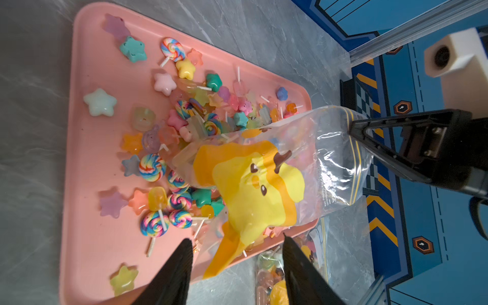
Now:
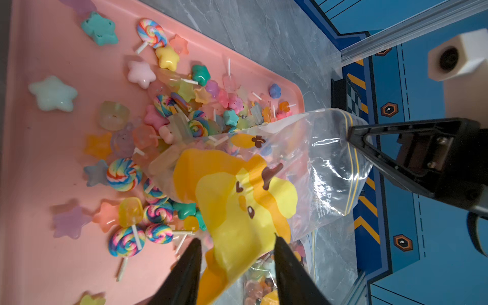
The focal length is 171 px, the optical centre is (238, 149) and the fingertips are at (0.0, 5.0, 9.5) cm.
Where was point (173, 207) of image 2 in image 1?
[191, 197]
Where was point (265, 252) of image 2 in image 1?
[274, 227]
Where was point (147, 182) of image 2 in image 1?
[171, 173]
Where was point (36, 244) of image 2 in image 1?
[88, 220]
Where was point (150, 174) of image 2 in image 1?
[173, 166]
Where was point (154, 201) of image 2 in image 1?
[176, 190]
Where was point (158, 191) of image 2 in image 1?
[179, 181]
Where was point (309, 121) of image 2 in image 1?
[313, 117]
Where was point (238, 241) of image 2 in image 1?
[250, 212]
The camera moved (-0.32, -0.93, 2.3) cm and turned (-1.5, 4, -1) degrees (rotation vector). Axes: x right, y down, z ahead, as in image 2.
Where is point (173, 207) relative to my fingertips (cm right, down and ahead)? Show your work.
Same point in image 1: (191, 197)
Lens distortion: small
Without the rotation = (191, 197) rotated by (1.5, -4, 1) degrees = (177, 192)
Parallax in y = 192 − 207 = -15 px
Pixels from centre = 192 − 149 = 43 px
Depth = (focal length × move down − pixels from centre × move ahead) ÷ parallax = (171 × (-0.93) − 43 × 2.3) ÷ (-15) = (-159.03 − 98.9) ÷ (-15) = -257.93 ÷ (-15) = 17.2 cm
Right of the camera ≈ -6.6 cm
Down from the camera ≈ 5.4 cm
Offset = (right, down, depth) − fingertips = (-6.6, 5.4, 17.2) − (0.0, 5.0, 9.5) = (-6.6, 0.4, 7.7) cm
Would closing now pinch that exact spot? no
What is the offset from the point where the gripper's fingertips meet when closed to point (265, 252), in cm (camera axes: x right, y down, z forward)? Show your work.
Same point in image 1: (274, 227)
Lens distortion: small
Without the rotation = (274, 227) rotated by (1.5, -4, 1) degrees = (260, 221)
Parallax in y = 221 − 252 = -31 px
Pixels from centre = 221 − 149 = 72 px
Depth = (focal length × move down − pixels from centre × move ahead) ÷ parallax = (171 × (-0.93) − 72 × 2.3) ÷ (-31) = (-159.03 − 165.6) ÷ (-31) = -324.63 ÷ (-31) = 10.5 cm
Right of the camera ≈ 1.7 cm
Down from the camera ≈ 5.9 cm
Offset = (right, down, depth) − fingertips = (1.7, 5.9, 10.5) − (0.0, 5.0, 9.5) = (1.7, 0.9, 1.0) cm
Would closing now pinch that exact spot? maybe
